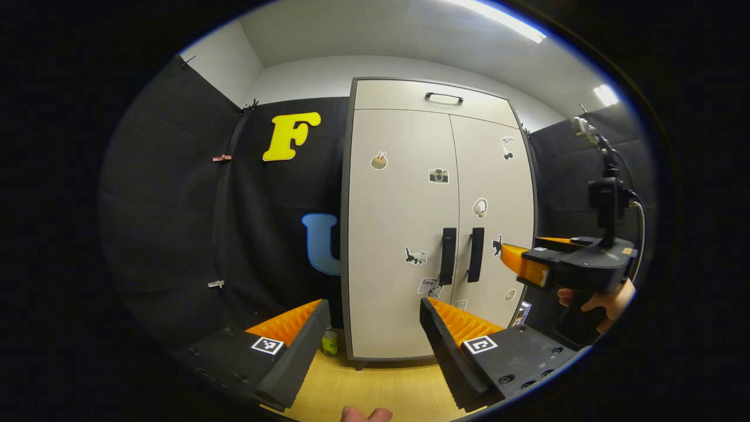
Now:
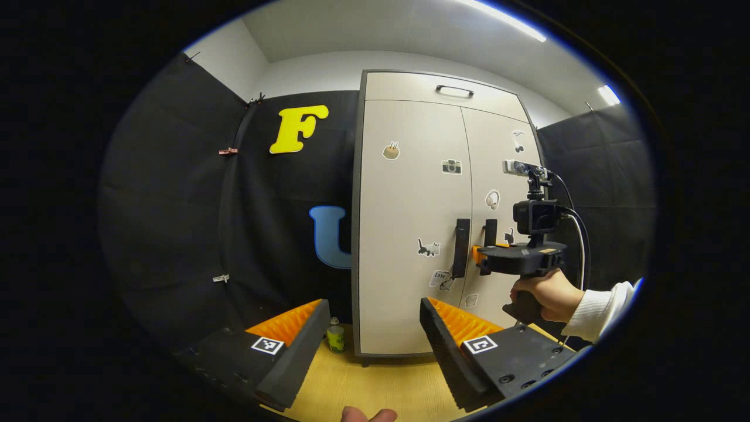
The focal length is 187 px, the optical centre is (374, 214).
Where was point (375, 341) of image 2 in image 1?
[367, 346]
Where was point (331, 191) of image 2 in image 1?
[323, 199]
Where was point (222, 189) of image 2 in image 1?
[216, 195]
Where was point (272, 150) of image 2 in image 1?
[265, 157]
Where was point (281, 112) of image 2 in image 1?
[274, 119]
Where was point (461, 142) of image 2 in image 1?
[449, 150]
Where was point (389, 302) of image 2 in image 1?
[378, 308]
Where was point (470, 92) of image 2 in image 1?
[459, 99]
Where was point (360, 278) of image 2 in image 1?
[349, 285]
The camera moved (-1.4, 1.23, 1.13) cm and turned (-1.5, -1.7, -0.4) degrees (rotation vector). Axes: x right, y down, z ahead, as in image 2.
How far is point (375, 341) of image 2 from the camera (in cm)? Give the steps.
Same point in image 1: (367, 346)
Lens distortion: too large to triangulate
Depth by eye ≈ 40.5 cm
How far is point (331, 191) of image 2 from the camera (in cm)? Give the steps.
Same point in image 1: (323, 199)
Lens distortion: small
With the camera's turn undone = (323, 199) rotated by (1.5, 1.7, 0.4) degrees = (329, 194)
Parallax in y = 194 - 191 = 3 px, too small to triangulate
Depth by eye ≈ 78.0 cm
